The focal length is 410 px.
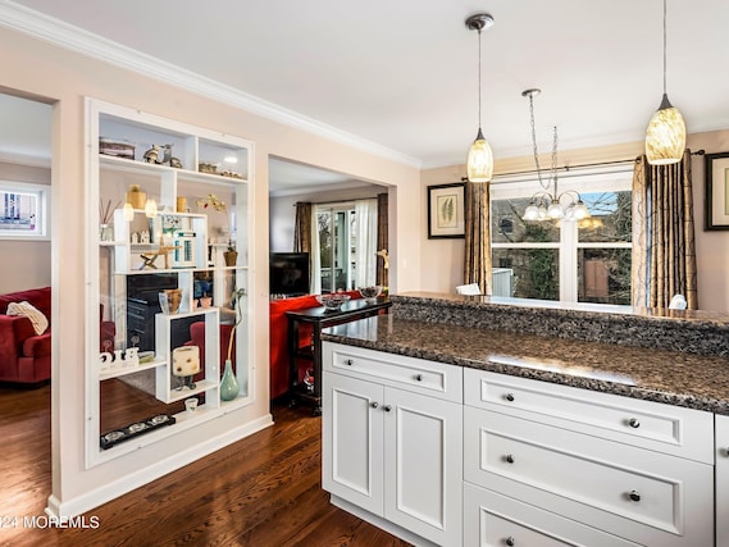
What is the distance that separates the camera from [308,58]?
253 centimetres

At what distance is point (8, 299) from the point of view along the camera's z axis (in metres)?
4.68

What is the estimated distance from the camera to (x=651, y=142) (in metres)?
1.70

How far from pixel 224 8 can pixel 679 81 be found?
299 cm

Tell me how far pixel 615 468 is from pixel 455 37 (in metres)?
2.19

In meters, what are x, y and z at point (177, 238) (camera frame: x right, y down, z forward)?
(-1.22, -0.23, 2.74)

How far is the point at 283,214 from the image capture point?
7.91 meters

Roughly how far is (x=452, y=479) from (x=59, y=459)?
2016mm

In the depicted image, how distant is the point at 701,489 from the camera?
1152mm

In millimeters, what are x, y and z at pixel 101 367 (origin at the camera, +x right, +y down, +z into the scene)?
(-1478, 528, 2368)

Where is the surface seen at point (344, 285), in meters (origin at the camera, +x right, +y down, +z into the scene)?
(-0.34, 0.20, 7.06)

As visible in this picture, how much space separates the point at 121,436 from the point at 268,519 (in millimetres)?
1052

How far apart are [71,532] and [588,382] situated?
2474mm

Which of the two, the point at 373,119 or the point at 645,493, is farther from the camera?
the point at 373,119

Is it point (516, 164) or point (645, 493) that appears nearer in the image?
point (645, 493)

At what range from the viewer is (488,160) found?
2154mm

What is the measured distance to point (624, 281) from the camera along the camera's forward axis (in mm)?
4237

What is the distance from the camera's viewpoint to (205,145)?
9.52 ft

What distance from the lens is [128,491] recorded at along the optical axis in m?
2.39

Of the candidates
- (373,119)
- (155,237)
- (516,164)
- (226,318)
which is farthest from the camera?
(516,164)

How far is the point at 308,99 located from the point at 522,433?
2762mm

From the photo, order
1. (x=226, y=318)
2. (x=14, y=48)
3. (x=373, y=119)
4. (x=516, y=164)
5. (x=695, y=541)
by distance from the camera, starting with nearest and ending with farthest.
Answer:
(x=695, y=541)
(x=14, y=48)
(x=226, y=318)
(x=373, y=119)
(x=516, y=164)

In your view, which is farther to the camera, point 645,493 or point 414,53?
point 414,53
